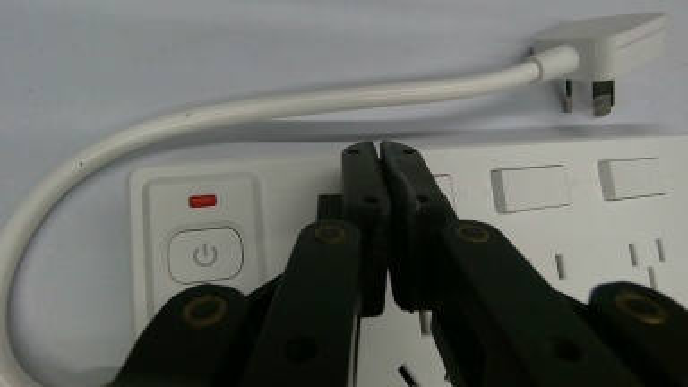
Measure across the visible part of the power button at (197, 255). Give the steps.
True span: about 1.8 cm
Opposite edges: (169, 258), (243, 252)
Apparent span = sqrt((243 - 169)^2 + (258 - 252)^2) = 74 px
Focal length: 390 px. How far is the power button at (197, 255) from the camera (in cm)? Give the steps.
Distance from the camera = focal length * true span / apparent span = 390 * 1.8 / 74 = 9.5 cm
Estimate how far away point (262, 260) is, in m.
0.10
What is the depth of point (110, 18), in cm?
12.8
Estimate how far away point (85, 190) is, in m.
0.12
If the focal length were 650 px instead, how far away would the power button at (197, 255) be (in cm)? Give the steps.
Distance from the camera = focal length * true span / apparent span = 650 * 1.8 / 74 = 15.8 cm
